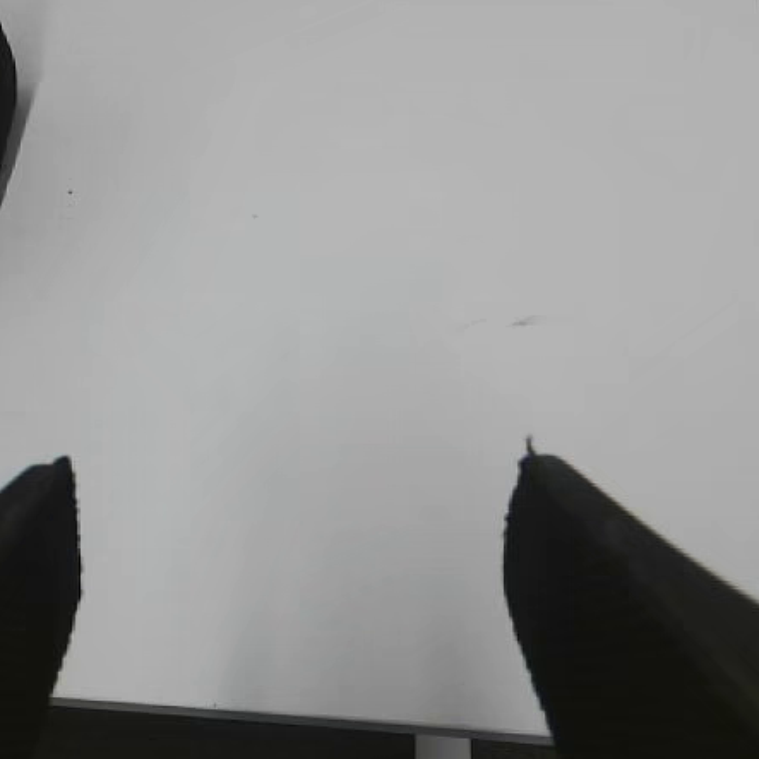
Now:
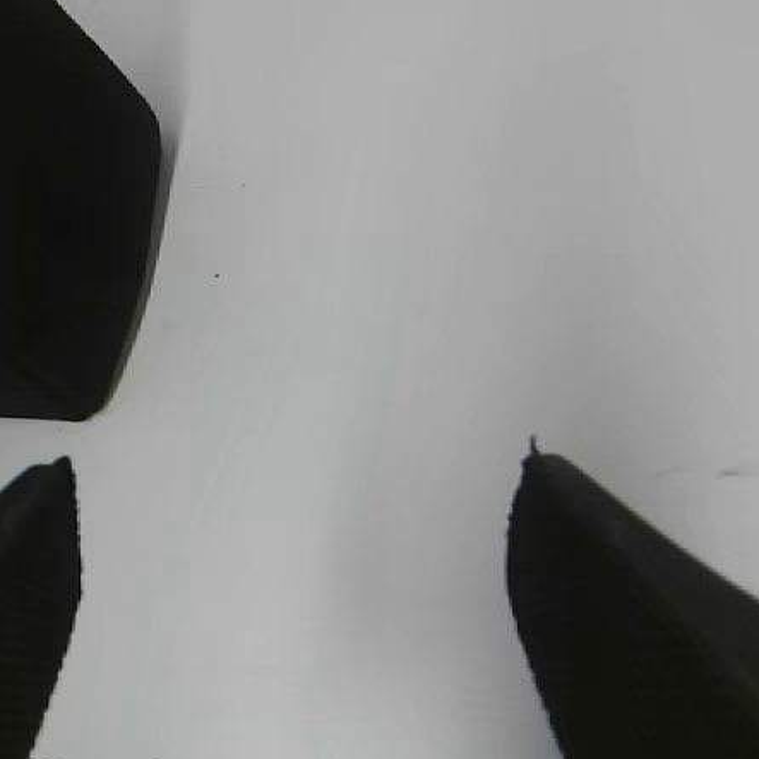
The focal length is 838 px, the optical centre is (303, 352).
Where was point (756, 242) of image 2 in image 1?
[526, 168]
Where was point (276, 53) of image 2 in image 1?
[130, 40]
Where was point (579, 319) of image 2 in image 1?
[392, 218]
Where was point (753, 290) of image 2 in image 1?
[527, 198]
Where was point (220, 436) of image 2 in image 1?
[62, 311]
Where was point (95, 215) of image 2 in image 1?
out of view
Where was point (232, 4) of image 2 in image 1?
[92, 7]
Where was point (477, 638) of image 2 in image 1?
[311, 460]
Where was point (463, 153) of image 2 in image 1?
[291, 108]
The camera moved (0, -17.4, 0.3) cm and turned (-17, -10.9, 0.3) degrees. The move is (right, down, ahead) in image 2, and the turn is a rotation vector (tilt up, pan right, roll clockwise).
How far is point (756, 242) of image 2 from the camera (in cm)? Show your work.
Match in image 1: (526, 168)
Lens distortion: small
With the camera's turn undone = (526, 168) rotated by (17, 10.9, -0.3) degrees = (750, -151)
Parallax in y = -151 - 242 = -393 px
Pixels from centre = -151 - 352 = -503 px
Depth = (focal length * move down - pixels from centre * move ahead) / parallax = (838 * (-17.4) - (-503) * 0.3) / (-393) = (-14581.2 - (-150.9)) / (-393) = -14430.3 / (-393) = 36.7 cm
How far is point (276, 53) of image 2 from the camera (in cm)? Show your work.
Match in image 1: (130, 40)
Lens distortion: small
With the camera's turn undone = (130, 40) rotated by (17, 10.9, -0.3) degrees = (275, -277)
Parallax in y = -277 - 53 = -330 px
Pixels from centre = -277 - 352 = -629 px
Depth = (focal length * move down - pixels from centre * move ahead) / parallax = (838 * (-17.4) - (-629) * 0.3) / (-330) = (-14581.2 - (-188.7)) / (-330) = -14392.5 / (-330) = 43.6 cm
